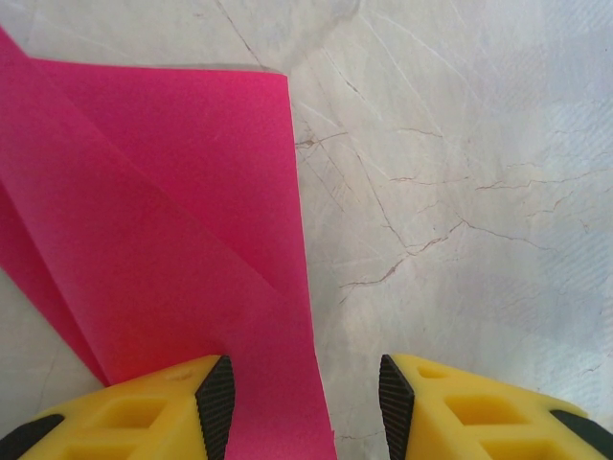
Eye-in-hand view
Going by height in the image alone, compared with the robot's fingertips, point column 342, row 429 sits lower.
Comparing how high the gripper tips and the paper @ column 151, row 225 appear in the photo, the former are lower.
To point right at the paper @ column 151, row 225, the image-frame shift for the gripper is up.
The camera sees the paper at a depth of 8 cm.
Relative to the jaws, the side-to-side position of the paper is 3 cm to the left.
